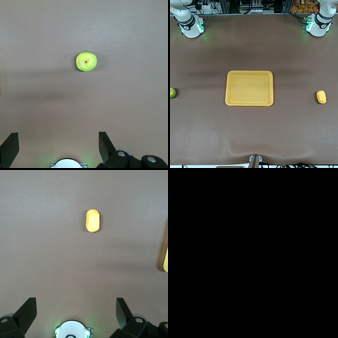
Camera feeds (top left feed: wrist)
From the tips of the fingers, how far is it to the apple @ (x=86, y=60) in cm? Return JSON. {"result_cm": 37.7}
